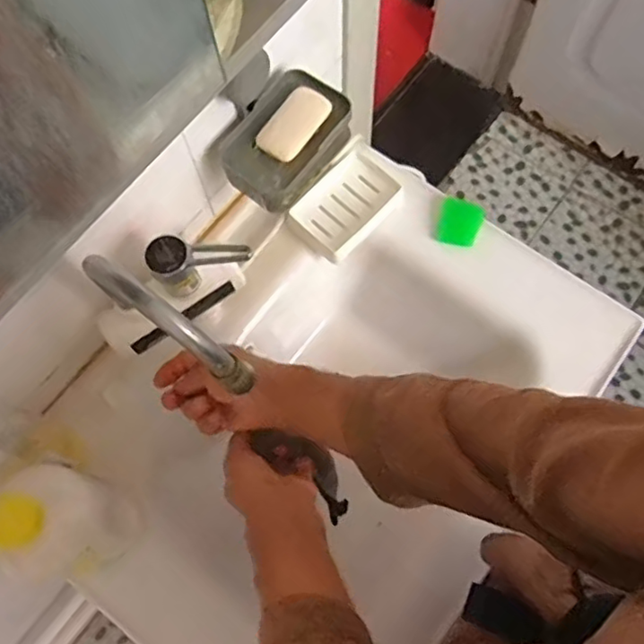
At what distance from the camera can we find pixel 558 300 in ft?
2.310

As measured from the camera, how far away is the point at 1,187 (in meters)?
0.264

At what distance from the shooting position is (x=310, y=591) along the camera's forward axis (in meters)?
0.432

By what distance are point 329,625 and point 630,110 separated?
57.12 inches

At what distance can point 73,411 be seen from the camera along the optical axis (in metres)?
0.643

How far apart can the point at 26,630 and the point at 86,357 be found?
3.123 feet

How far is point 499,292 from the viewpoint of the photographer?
2.348ft

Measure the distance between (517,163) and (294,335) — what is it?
3.734 feet

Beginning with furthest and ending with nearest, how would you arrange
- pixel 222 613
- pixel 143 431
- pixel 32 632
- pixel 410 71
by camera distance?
pixel 410 71
pixel 32 632
pixel 143 431
pixel 222 613

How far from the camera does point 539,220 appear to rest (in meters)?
1.614

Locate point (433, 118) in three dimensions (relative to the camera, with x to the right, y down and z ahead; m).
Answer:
(0.350, -0.637, 1.917)

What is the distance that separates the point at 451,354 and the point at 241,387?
1.181 ft

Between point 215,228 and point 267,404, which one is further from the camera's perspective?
point 215,228

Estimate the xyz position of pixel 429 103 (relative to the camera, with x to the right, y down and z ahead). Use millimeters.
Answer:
(332, -677, 1893)

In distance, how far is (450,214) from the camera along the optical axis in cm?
74.1

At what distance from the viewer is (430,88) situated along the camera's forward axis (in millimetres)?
1860

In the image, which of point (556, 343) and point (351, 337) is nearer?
point (556, 343)

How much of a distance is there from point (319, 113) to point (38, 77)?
41.5 centimetres

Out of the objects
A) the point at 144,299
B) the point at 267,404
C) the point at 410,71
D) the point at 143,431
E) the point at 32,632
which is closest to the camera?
the point at 144,299

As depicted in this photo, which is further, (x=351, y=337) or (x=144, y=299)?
(x=351, y=337)

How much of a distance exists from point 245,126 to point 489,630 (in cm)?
50.8

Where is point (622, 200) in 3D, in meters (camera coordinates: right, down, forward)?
(0.801, -0.324, 1.627)

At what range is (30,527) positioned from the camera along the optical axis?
46.2 centimetres
